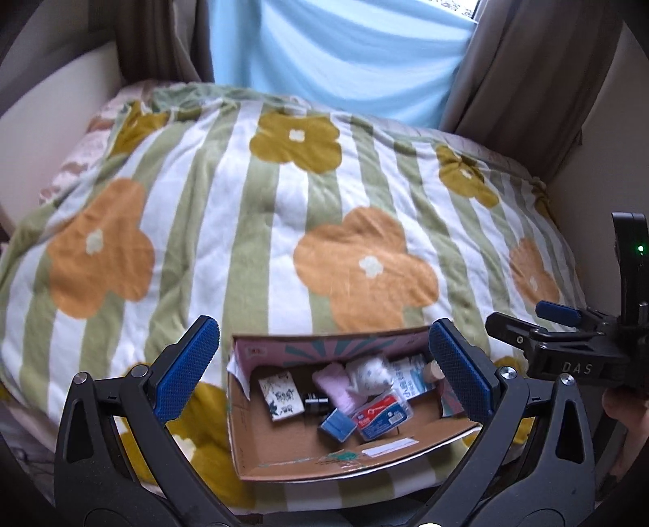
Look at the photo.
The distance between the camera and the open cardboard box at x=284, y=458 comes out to 9.8 inches.
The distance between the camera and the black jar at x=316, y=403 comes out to 11.6 inches.
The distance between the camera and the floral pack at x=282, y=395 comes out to 11.6 inches.
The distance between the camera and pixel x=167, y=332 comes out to 12.7 inches.
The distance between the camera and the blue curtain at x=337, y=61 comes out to 31.8 inches.
